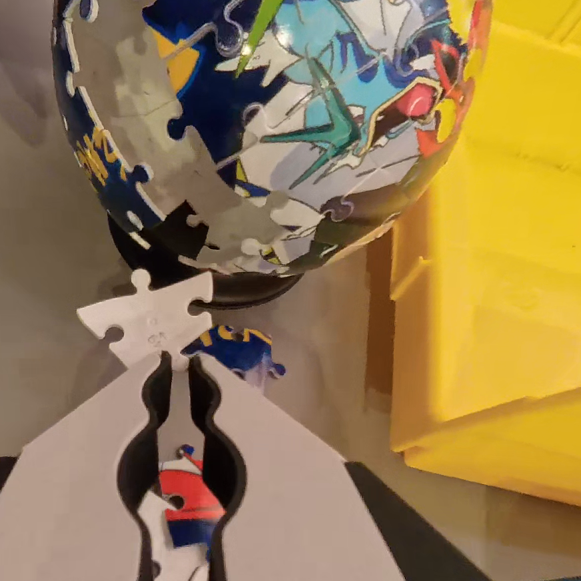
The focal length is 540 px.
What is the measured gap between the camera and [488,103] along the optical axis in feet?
1.021

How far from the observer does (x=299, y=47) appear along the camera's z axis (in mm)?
134

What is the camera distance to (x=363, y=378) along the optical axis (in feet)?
0.741

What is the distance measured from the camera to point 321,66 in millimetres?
135

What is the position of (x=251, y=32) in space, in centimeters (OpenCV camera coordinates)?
(-1.1, -5.3, 13.2)

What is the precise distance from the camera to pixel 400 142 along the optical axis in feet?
0.500

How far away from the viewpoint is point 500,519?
20.9cm

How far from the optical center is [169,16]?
0.434 feet

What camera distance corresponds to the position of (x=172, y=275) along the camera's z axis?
0.214 meters

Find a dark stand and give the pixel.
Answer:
(234, 288)

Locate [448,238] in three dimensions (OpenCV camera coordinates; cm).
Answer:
(5.0, -1.3, 20.7)
